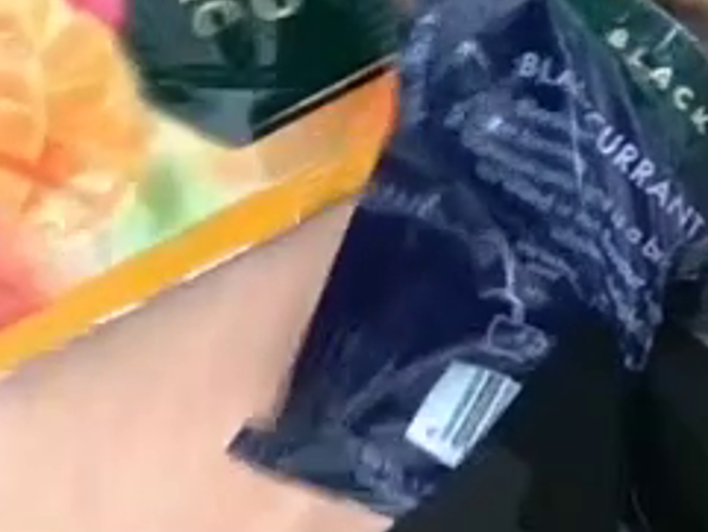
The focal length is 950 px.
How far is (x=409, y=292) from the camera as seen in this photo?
0.102 meters

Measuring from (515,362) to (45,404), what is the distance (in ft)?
0.211

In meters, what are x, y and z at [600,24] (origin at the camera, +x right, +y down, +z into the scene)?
(0.024, -0.024, 0.090)

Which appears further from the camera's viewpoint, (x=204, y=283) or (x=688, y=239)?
(x=204, y=283)

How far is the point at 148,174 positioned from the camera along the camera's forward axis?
0.114m

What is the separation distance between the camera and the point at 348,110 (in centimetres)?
10.6

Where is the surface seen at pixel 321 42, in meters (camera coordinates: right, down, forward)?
(-0.003, -0.024, 0.105)

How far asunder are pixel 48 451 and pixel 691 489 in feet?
0.287

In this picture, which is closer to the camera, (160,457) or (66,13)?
(66,13)

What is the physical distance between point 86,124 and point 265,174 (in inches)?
0.82

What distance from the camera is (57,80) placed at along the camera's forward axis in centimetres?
11.3

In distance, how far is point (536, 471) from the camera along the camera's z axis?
0.228 ft

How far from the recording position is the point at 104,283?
0.392 ft

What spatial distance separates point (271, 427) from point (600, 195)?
48 millimetres

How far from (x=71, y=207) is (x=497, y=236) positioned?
0.169 ft

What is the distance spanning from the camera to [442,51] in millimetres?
95

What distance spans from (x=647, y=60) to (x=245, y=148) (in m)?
0.046

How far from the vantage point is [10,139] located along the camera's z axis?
4.58 inches

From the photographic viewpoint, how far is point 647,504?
0.304 feet

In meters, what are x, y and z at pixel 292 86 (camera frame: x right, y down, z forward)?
(-0.006, -0.020, 0.107)

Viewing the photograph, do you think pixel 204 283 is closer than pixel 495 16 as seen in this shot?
No
